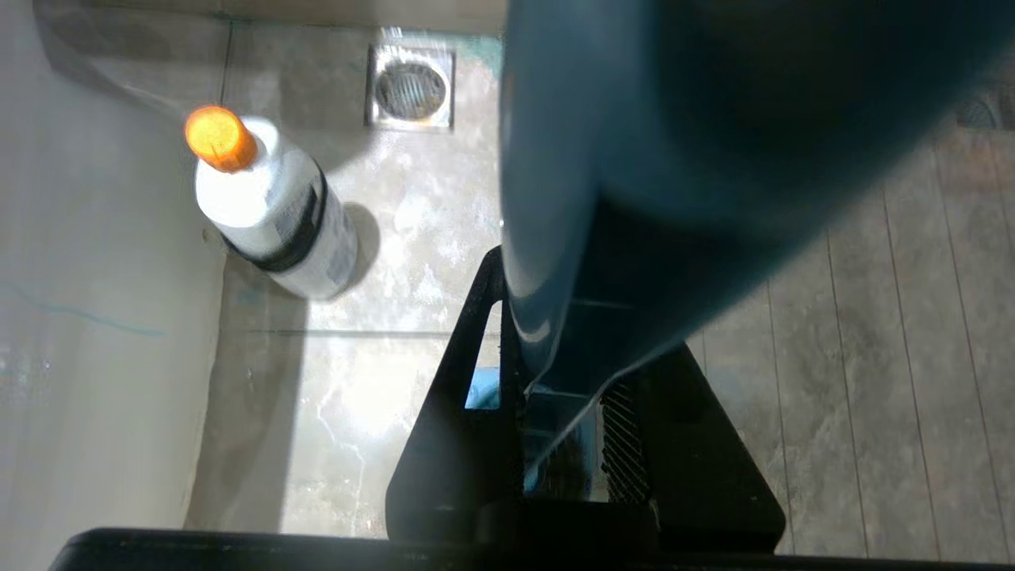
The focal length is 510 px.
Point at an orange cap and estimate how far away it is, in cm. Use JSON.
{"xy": [220, 139], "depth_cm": 28.0}
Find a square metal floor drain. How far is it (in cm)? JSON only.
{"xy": [410, 72], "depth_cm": 59.7}
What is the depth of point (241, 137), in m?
0.286
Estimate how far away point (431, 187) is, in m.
0.581
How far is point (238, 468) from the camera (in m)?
0.493
